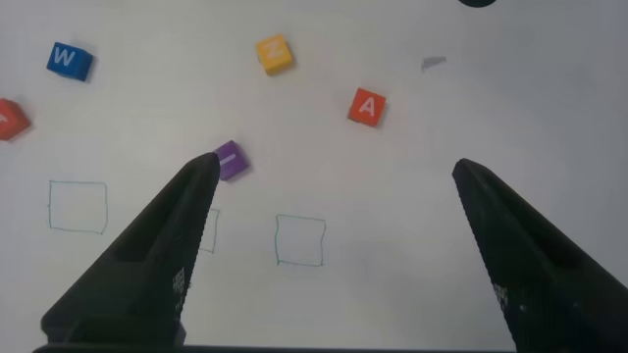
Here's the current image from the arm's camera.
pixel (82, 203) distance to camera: 322 mm
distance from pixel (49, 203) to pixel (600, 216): 573 mm
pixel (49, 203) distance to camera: 321 mm
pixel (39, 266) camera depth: 317 mm
